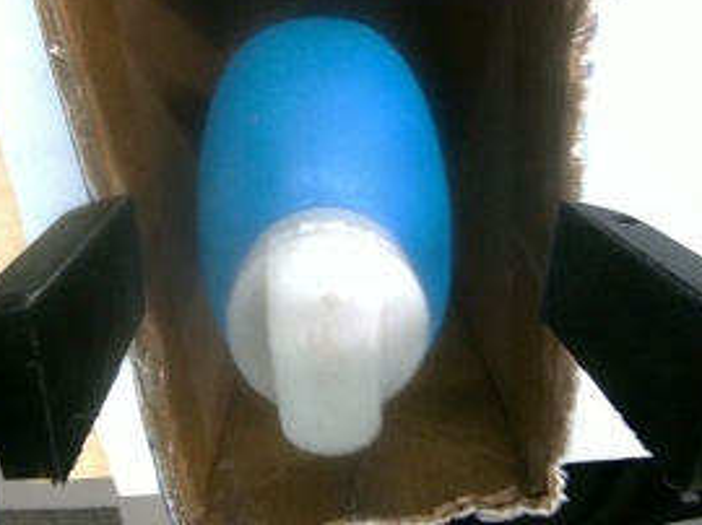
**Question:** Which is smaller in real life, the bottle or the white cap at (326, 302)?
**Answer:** white cap

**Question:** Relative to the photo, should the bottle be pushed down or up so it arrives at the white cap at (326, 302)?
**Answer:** down

